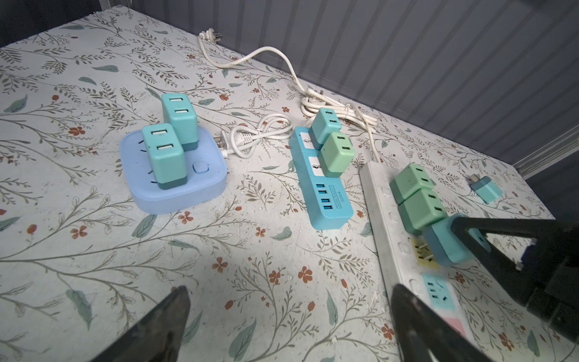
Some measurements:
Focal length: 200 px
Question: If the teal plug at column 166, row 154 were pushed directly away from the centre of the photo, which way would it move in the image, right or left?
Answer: Left

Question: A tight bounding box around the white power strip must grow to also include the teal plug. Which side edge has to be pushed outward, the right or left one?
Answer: Left

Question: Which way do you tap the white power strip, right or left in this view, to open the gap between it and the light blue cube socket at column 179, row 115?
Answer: Right

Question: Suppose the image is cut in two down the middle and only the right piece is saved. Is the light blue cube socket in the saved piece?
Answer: No

